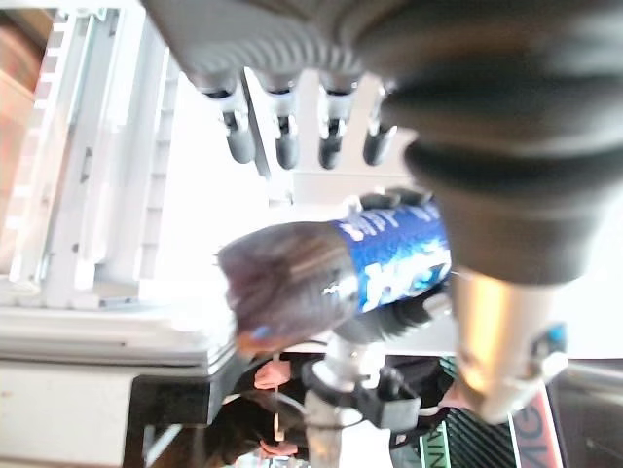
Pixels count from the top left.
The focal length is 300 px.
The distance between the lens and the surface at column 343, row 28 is 62 mm.
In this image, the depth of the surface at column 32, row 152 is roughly 280 mm.
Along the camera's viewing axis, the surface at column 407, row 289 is 178 mm out.
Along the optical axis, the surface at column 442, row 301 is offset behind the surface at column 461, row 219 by 121 mm.
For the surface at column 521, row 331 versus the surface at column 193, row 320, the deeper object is the surface at column 193, row 320.
